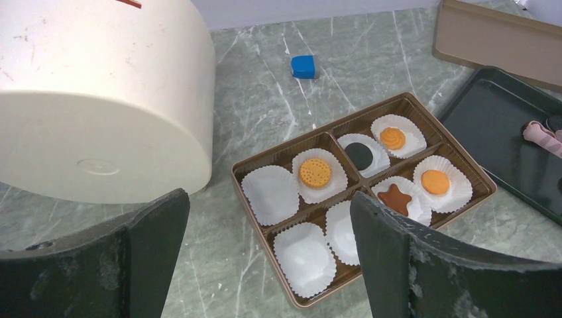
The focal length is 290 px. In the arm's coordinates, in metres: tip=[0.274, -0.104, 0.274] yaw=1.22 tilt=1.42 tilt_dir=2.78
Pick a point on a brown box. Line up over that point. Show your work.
Brown box: pixel (403, 105)
Going straight down, the gripper lands at: (261, 275)
Offset right in the picture ≈ 0.223 m
Offset up in the picture ≈ 0.261 m
Picture right, in the arm's axes = (cos(yaw), sin(yaw)) = (cos(1.22), sin(1.22)) = (0.344, 0.939)
Picture up, in the arm's axes = (-sin(yaw), cos(yaw)) = (-0.939, 0.344)
Move = offset right × picture right + offset up × picture up = 0.223 × (0.344, 0.939) + 0.261 × (-0.939, 0.344) = (-0.168, 0.299) m
Target = tip + move = (0.274, -0.104) + (-0.168, 0.299) = (0.106, 0.195) m
Distance to move = √((-0.168)² + 0.299²) = 0.343 m
Lined up to begin with (within 0.02 m)? 0.343 ≥ 0.02, so no
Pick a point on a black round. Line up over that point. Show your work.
Black round: pixel (358, 152)
Going straight down, the gripper lands at: (261, 275)
Offset right in the picture ≈ 0.144 m
Offset up in the picture ≈ 0.185 m
Picture right, in the arm's axes = (cos(yaw), sin(yaw)) = (cos(1.22), sin(1.22)) = (0.344, 0.939)
Picture up, in the arm's axes = (-sin(yaw), cos(yaw)) = (-0.939, 0.344)
Move = offset right × picture right + offset up × picture up = 0.144 × (0.344, 0.939) + 0.185 × (-0.939, 0.344) = (-0.124, 0.199) m
Target = tip + move = (0.274, -0.104) + (-0.124, 0.199) = (0.150, 0.095) m
Distance to move = √((-0.124)² + 0.199²) = 0.234 m
Lined up to begin with (within 0.02 m)? 0.234 ≥ 0.02, so no
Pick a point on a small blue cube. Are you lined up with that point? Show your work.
Small blue cube: pixel (305, 69)
Going straight down, the gripper lands at: (261, 275)
Offset right in the picture ≈ 0.064 m
Offset up in the picture ≈ 0.352 m
Picture right, in the arm's axes = (cos(yaw), sin(yaw)) = (cos(1.22), sin(1.22)) = (0.344, 0.939)
Picture up, in the arm's axes = (-sin(yaw), cos(yaw)) = (-0.939, 0.344)
Move = offset right × picture right + offset up × picture up = 0.064 × (0.344, 0.939) + 0.352 × (-0.939, 0.344) = (-0.309, 0.181) m
Target = tip + move = (0.274, -0.104) + (-0.309, 0.181) = (-0.035, 0.077) m
Distance to move = √((-0.309)² + 0.181²) = 0.358 m
Lined up (within 0.02 m)? 0.358 ≥ 0.02, so no
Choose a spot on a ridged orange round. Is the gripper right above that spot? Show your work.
Ridged orange round: pixel (393, 137)
Going straight down, the gripper lands at: (261, 275)
Offset right in the picture ≈ 0.206 m
Offset up in the picture ≈ 0.214 m
Picture right, in the arm's axes = (cos(yaw), sin(yaw)) = (cos(1.22), sin(1.22)) = (0.344, 0.939)
Picture up, in the arm's axes = (-sin(yaw), cos(yaw)) = (-0.939, 0.344)
Move = offset right × picture right + offset up × picture up = 0.206 × (0.344, 0.939) + 0.214 × (-0.939, 0.344) = (-0.130, 0.267) m
Target = tip + move = (0.274, -0.104) + (-0.130, 0.267) = (0.144, 0.163) m
Distance to move = √((-0.130)² + 0.267²) = 0.297 m
Lined up (within 0.02 m)? 0.297 ≥ 0.02, so no
